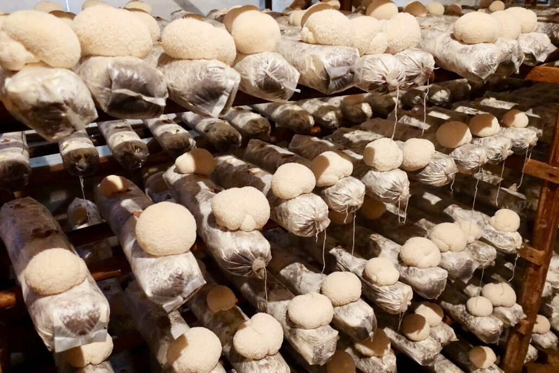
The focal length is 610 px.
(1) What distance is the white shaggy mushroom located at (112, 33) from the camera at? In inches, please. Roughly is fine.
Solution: It's roughly 34 in from the lens.
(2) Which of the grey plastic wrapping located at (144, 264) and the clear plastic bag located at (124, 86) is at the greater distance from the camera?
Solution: The grey plastic wrapping is more distant.
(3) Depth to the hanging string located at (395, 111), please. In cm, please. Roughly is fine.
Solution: The camera is 129 cm from the hanging string located at (395, 111).
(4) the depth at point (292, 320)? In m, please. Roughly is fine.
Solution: Close to 1.28 m.
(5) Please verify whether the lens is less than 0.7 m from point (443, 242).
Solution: no
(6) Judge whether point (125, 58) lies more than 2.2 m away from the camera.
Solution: no
